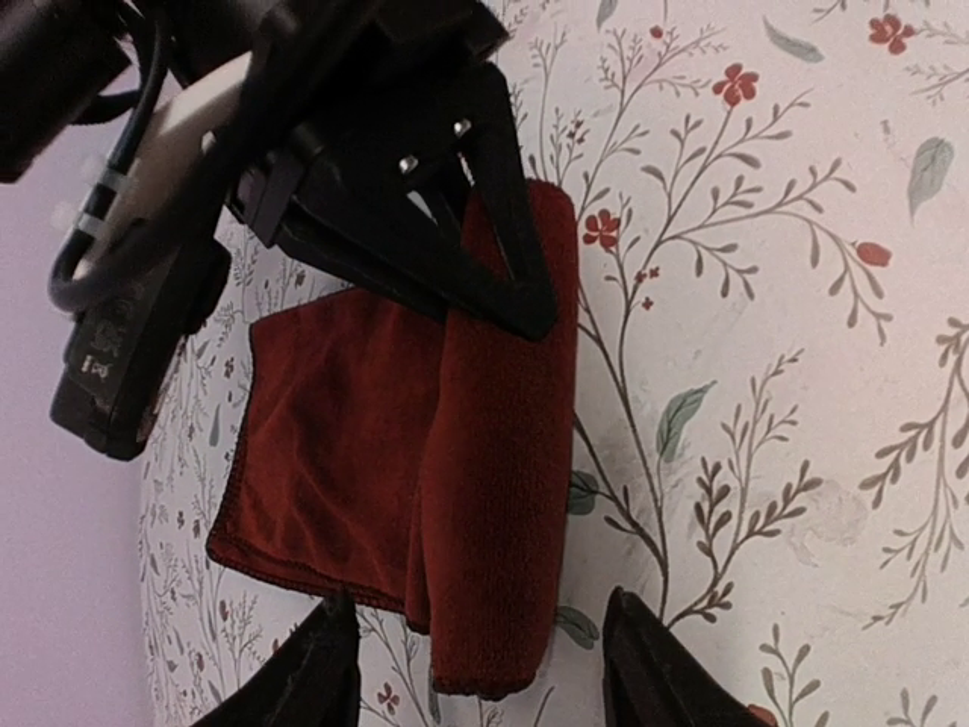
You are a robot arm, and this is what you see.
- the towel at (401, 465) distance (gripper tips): 11cm
